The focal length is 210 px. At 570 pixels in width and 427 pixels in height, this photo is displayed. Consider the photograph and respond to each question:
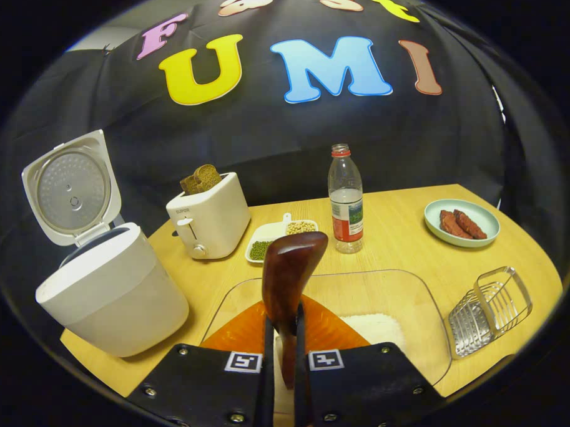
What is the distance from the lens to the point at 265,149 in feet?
1.953

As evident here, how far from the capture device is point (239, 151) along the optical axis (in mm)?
605

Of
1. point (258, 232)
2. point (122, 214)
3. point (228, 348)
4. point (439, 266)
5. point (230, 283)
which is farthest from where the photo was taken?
point (122, 214)

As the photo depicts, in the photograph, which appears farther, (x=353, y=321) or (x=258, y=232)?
(x=258, y=232)

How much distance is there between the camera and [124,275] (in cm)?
16.9

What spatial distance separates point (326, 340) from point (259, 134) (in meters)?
0.614

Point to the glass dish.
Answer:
(419, 298)

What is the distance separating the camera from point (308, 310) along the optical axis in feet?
0.370

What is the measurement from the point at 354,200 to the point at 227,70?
0.606 meters

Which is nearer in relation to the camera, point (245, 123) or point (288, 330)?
point (288, 330)

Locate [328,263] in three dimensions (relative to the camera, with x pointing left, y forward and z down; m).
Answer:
(-0.080, 0.352, 0.105)

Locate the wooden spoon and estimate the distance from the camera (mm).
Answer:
(288,280), 86 mm

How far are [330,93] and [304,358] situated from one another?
65.7cm

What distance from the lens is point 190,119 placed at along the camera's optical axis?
1.835ft

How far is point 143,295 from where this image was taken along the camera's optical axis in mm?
188

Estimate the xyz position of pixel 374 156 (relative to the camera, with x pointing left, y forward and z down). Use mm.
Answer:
(-283, 568, -207)

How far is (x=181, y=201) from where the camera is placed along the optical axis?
383 mm

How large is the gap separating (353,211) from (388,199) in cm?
28.8

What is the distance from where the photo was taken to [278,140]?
22.81 inches
